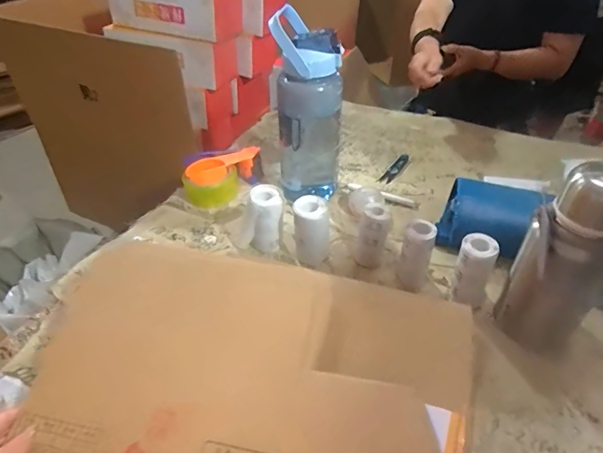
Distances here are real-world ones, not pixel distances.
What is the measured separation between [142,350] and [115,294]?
12.1 centimetres

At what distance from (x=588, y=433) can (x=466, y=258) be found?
23.4 cm

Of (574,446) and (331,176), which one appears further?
(331,176)

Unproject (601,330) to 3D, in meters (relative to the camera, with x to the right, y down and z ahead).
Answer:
(0.402, 0.139, 0.576)

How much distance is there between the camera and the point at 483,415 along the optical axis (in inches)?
19.79

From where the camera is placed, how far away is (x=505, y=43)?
1.369 meters

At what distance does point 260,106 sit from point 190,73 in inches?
11.28

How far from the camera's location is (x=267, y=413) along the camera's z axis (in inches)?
15.70

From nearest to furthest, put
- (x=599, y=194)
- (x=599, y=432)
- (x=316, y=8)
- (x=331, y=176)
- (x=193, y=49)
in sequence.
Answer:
(x=599, y=194)
(x=599, y=432)
(x=331, y=176)
(x=193, y=49)
(x=316, y=8)

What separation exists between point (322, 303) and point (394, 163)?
557 mm

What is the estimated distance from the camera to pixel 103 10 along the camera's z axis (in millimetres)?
1166

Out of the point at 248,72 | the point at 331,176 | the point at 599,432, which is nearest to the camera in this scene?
the point at 599,432

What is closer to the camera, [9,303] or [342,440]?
[342,440]

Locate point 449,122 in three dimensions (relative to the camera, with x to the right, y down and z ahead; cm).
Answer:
(38.7, -27.2, 112.7)

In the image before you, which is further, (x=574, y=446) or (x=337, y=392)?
(x=574, y=446)

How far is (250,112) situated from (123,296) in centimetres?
89.1

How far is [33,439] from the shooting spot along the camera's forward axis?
17.32 inches

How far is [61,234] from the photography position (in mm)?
1203

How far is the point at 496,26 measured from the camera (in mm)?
1336

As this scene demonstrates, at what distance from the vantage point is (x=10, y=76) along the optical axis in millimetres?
2302

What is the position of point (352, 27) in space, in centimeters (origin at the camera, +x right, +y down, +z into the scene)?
(22.4, -88.0, 190.3)

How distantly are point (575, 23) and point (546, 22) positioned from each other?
0.079 meters

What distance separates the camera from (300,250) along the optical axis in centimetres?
69.1
